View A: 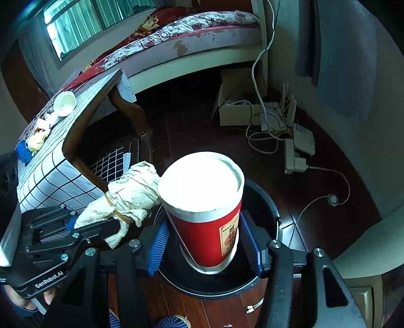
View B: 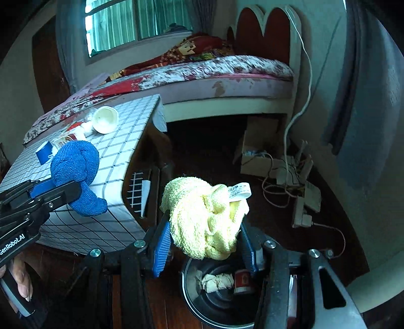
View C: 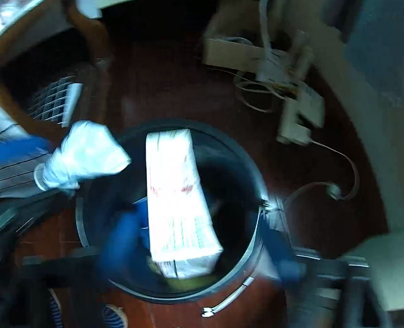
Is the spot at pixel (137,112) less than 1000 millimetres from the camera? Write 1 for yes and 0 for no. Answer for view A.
1
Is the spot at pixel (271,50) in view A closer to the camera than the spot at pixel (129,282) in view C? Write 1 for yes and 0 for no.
0
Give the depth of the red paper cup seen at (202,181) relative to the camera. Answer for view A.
about 89 millimetres
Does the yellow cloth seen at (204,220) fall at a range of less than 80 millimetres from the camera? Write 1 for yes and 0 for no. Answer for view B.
0
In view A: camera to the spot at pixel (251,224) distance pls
about 91 millimetres
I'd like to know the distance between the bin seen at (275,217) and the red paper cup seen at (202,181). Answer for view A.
about 203 millimetres
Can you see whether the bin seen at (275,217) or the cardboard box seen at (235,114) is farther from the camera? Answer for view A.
the cardboard box
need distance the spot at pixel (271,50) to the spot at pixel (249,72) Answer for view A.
about 195 millimetres
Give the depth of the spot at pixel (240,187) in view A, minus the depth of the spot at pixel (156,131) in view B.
-551 millimetres
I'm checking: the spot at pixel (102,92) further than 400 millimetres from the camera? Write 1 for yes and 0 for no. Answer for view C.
1
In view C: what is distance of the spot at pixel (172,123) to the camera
about 260 millimetres
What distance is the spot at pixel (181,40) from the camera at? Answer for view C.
about 739 millimetres
